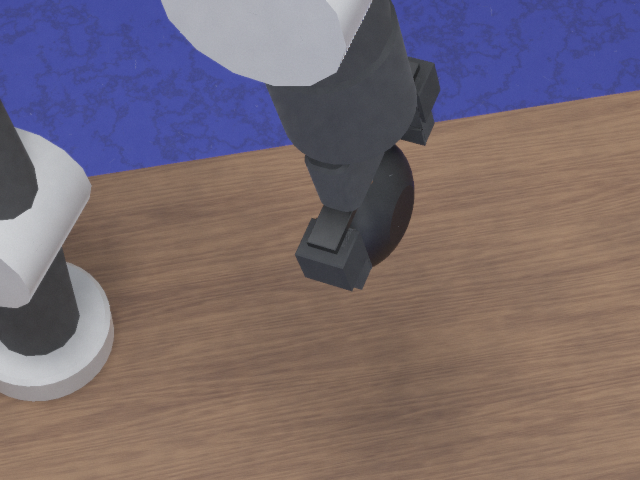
- Which object, pixel (561,322) or pixel (613,8), has more distance to the camera?
[1] pixel (613,8) [2] pixel (561,322)
- [1]
- How much distance lies between pixel (613,8) and pixel (215,69), point to point?
[1] 2.3 feet [2] 1.5 feet
- [1]
- Can you tell how far pixel (155,479) is from the camera?
[1] 4.0 feet [2] 15.7 feet [3] 7.9 feet
- [1]
- What's the front-to-back distance from pixel (102,350) to pixel (215,69), relative to the camera?
[1] 2.1 feet [2] 4.3 feet
- [2]
- What's the distance to pixel (19,146) from the camera position?
[1] 6.3 feet [2] 20.7 feet [3] 3.5 feet [4] 11.4 feet
- [3]
- How far from pixel (561,322) is pixel (19,146)?
[1] 1.6 feet [2] 0.5 feet [3] 1.1 feet [4] 0.7 feet
- [1]
